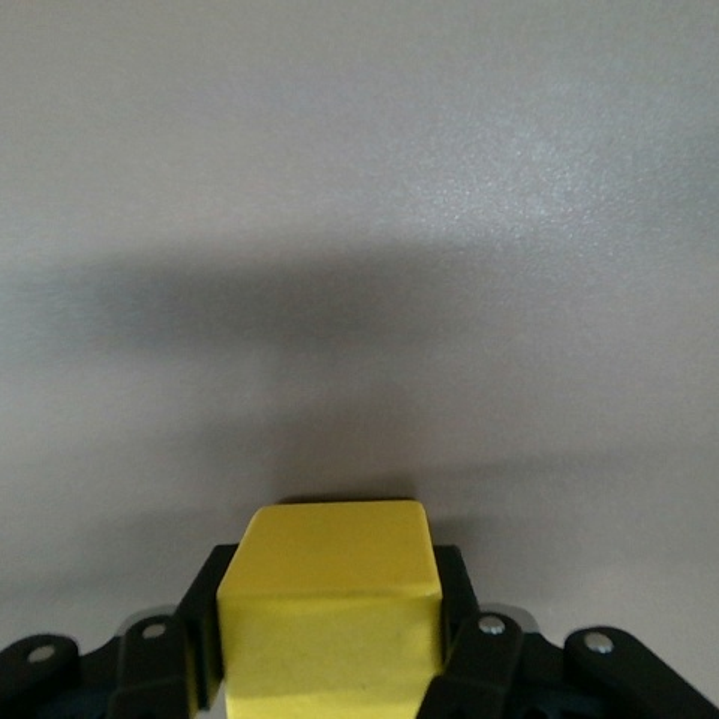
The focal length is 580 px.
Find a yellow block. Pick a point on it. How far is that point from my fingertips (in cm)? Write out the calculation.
Where the fingertips would meet: pixel (337, 572), depth ≈ 16.4 cm
Yellow block: pixel (328, 613), depth ≈ 12.4 cm
Forward = object depth − fingertip depth = 12.4 − 16.4 = -4.0 cm
Right of the fingertips ≈ 0.1 cm
Down from the fingertips ≈ -0.6 cm
Straight-line distance = √(forward² + right² + down²) = √((-4.0)² + 0.1² + (-0.6)²) = 4.0 cm
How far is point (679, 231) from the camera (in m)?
0.152
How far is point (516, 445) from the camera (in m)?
0.163
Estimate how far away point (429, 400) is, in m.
0.162
